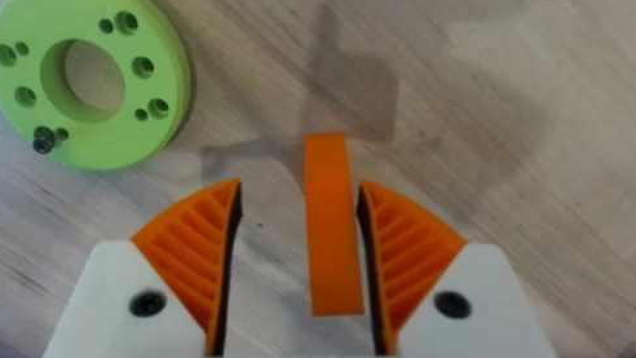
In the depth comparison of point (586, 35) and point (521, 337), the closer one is point (521, 337).
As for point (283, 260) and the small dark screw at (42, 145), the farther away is point (283, 260).
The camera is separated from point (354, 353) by 305 mm.
